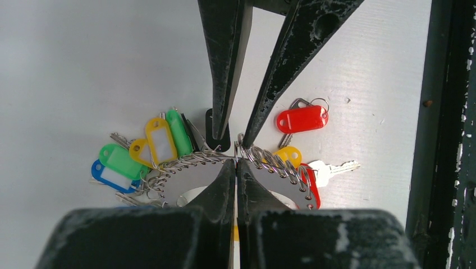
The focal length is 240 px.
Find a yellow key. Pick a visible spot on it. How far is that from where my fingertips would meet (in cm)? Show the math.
Where the fingertips would meet: pixel (236, 164), depth ≈ 14.9 cm
Yellow key: pixel (161, 144), depth ≈ 22.5 cm
Ahead = object depth - fingertip depth = 22.5 - 14.9 = 7.6 cm
Right of the fingertips ≈ -7.1 cm
Down from the fingertips ≈ -1.0 cm
Distance = √(ahead² + right² + down²) = √(7.6² + (-7.1)² + (-1.0)²) = 10.4 cm
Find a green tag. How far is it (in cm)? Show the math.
Pixel: (114, 158)
Edges: (101, 149), (146, 174)
Size in the image = √((146 - 101)² + (174 - 149)²) = 51 px
Real size ≈ 5.0 cm
Depth = focal length · real size / size in the image = 240 · 5.0 / 51 = 23.5 cm
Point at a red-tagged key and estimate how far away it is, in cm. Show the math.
Pixel: (305, 119)
Edges: (276, 123), (328, 115)
Size in the image = √((328 - 276)² + (123 - 115)²) = 53 px
Real size ≈ 4.9 cm
Depth = focal length · real size / size in the image = 240 · 4.9 / 53 = 22.2 cm
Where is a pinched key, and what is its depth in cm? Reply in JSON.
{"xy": [326, 171], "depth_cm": 22.9}
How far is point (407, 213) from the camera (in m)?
0.239
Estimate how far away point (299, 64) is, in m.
0.098
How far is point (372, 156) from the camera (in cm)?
23.2
